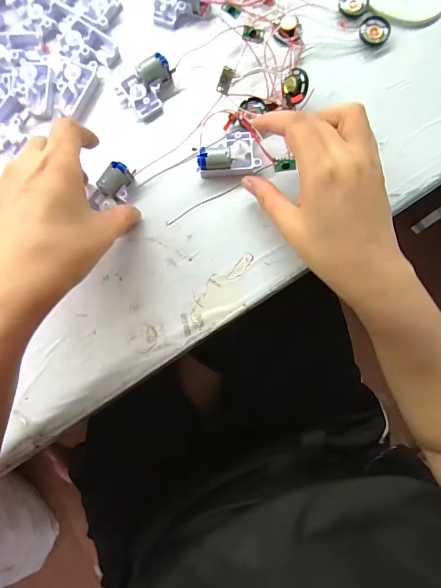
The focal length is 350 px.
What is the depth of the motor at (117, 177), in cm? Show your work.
Opposite edges: (126, 166), (104, 195)
Actual size ≈ 3.0 cm
Size in the image = √((126 - 104)² + (195 - 166)²) = 36 px
Distance from the camera = focal length × actual size / size in the image = 350 × 3.0 / 36 = 29.2 cm
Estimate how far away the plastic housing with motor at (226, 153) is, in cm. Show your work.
Opposite edges: (196, 159), (262, 159)
Actual size ≈ 5.4 cm
Size in the image = 262 - 196 = 66 px
Distance from the camera = focal length × actual size / size in the image = 350 × 5.4 / 66 = 28.6 cm
